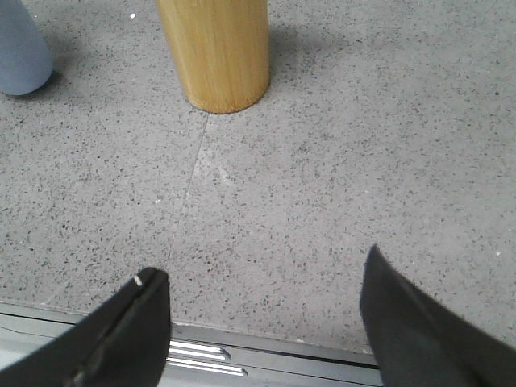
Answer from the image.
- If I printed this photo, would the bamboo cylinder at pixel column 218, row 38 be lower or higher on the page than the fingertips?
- Higher
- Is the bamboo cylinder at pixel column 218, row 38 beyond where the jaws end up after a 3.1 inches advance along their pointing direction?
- Yes
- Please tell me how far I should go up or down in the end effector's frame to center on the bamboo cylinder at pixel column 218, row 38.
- 69 millimetres up
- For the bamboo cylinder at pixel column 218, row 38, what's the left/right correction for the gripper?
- 30 millimetres left
